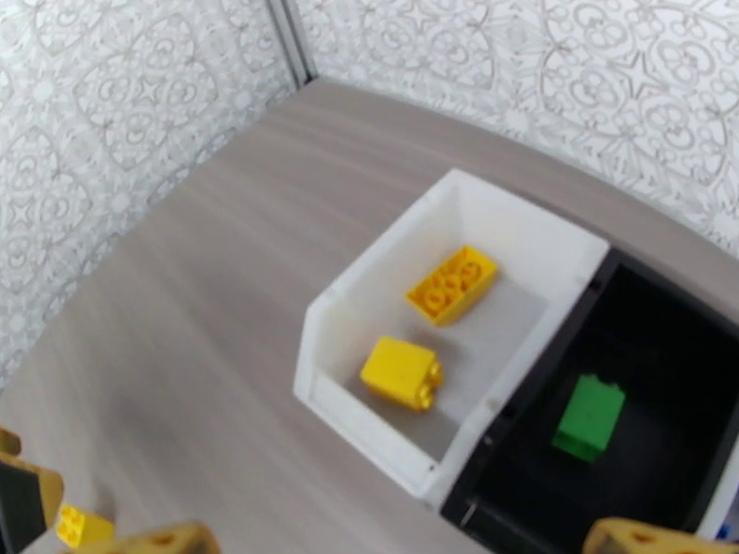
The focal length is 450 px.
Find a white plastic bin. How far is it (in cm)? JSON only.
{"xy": [366, 269], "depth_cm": 26.8}
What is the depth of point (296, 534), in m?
0.270
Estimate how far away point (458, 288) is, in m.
0.318
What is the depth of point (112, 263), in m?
0.439
